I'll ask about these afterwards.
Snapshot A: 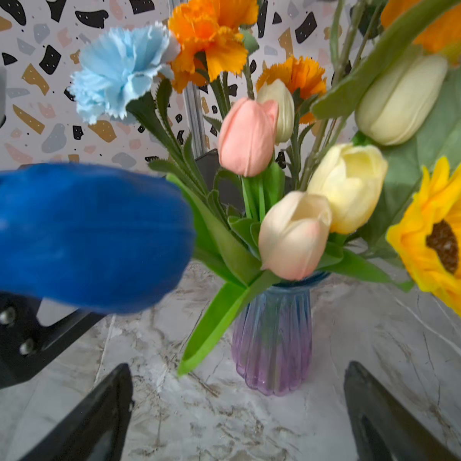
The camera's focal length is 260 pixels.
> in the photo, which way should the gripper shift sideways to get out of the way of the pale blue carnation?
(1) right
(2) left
(1)
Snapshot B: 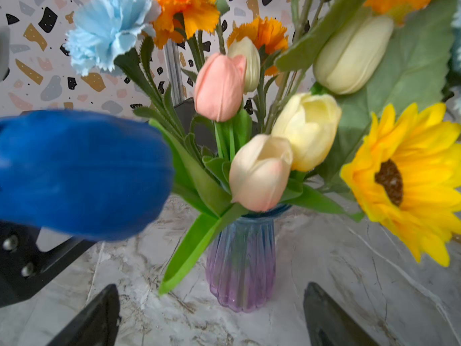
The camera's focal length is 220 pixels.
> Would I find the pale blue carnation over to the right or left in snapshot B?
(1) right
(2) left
(2)
